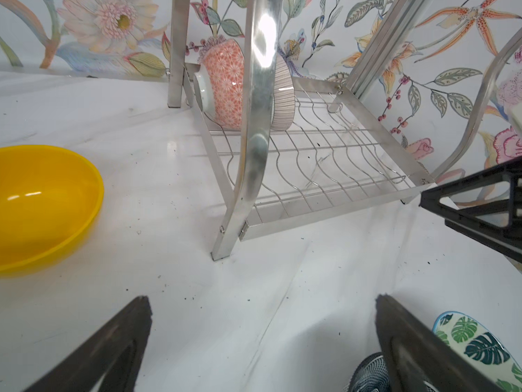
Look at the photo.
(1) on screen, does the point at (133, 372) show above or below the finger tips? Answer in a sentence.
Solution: In the camera image, the point at (133, 372) is below the finger tips.
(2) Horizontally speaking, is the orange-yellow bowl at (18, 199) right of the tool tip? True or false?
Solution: false
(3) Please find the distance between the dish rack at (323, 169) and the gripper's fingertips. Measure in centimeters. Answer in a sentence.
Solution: The dish rack at (323, 169) sits 36.4 cm from the gripper's fingertips.
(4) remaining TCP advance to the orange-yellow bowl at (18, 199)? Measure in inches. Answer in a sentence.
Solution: The forward distance from the fingertips along the gripper's axis to the orange-yellow bowl at (18, 199) is 5.0 in.
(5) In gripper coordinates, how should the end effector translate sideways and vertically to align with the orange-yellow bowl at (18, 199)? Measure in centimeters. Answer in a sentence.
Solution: In the end effector's frame, pointing the fingers straight at the orange-yellow bowl at (18, 199) calls for a shift of 22.6 cm to the left and 2.7 cm down.
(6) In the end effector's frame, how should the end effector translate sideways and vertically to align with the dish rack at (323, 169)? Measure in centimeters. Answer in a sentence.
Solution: In the gripper's frame, pointing the fingers straight at the dish rack at (323, 169) calls for a shift of 11.6 cm to the right and 9.4 cm down.
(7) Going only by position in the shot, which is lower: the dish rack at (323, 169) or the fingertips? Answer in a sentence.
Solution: The fingertips are lower in the shot.
